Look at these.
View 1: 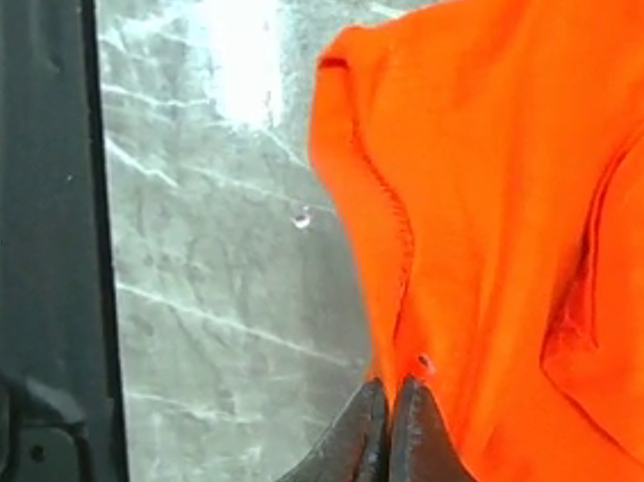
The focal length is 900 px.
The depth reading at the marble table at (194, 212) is 34.4 centimetres.
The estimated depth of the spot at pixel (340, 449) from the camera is 11.0 centimetres.
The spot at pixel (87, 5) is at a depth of 35.2 centimetres.
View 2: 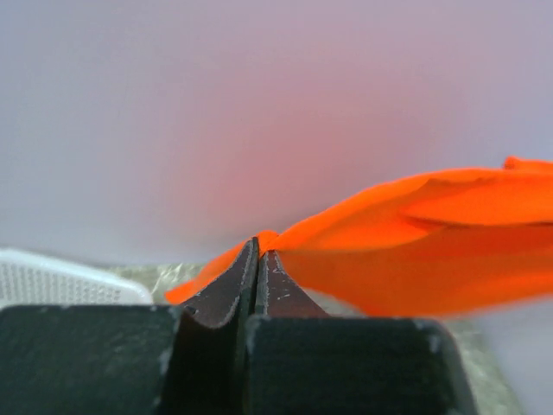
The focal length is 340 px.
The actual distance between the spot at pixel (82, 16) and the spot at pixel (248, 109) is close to 17.2 centimetres.
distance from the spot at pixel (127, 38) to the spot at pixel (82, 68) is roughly 5.1 centimetres
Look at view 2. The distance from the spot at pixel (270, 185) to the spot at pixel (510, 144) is 41.4 centimetres.
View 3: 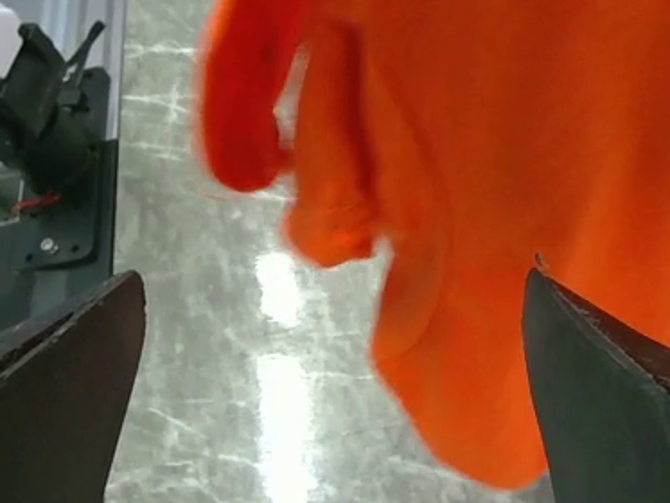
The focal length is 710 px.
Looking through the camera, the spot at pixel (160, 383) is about 51.9 centimetres away.
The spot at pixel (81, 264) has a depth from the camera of 57.3 centimetres.
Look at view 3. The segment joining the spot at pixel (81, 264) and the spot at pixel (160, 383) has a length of 12.7 centimetres.
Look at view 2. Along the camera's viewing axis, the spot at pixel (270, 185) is 50.3 centimetres out.
